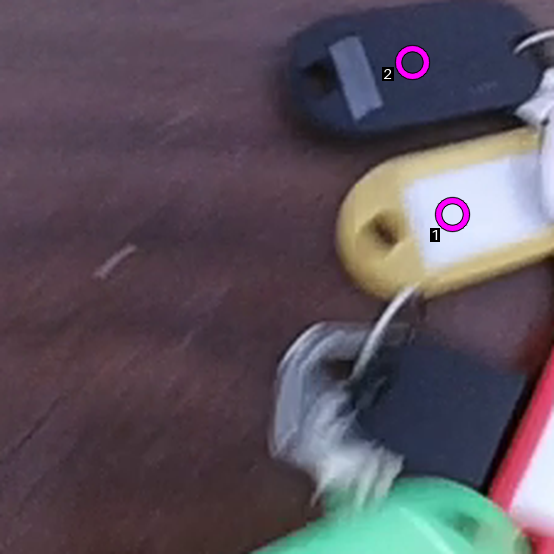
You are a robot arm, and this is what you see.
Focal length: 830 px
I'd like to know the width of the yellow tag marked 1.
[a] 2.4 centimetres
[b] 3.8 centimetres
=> a
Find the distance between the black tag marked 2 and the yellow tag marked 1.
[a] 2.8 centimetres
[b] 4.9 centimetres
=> a
